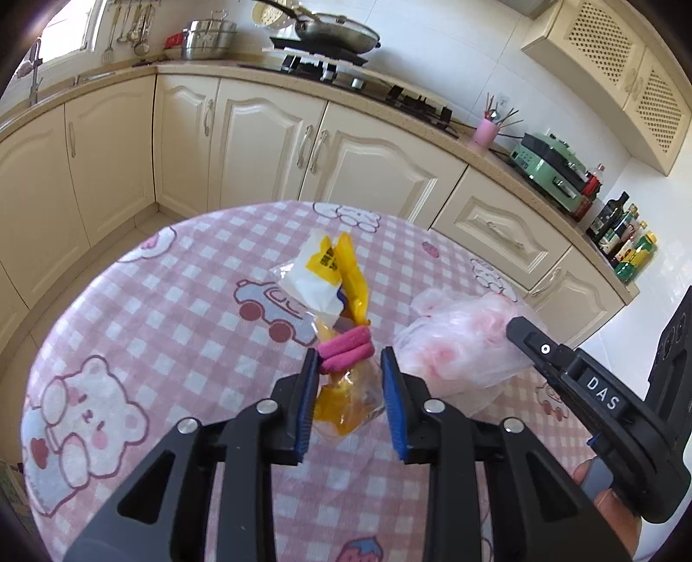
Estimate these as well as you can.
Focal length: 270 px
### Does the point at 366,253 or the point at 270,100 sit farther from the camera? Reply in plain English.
Looking at the point at 366,253 and the point at 270,100, the one further back is the point at 270,100.

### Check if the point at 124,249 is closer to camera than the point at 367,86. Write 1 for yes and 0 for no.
0

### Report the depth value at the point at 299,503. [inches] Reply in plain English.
The depth at the point at 299,503 is 4.2 in.

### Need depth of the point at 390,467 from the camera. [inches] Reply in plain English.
The distance between the lens and the point at 390,467 is 5.3 in.

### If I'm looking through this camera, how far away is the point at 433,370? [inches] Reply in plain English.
The range from the camera to the point at 433,370 is 5.9 in.

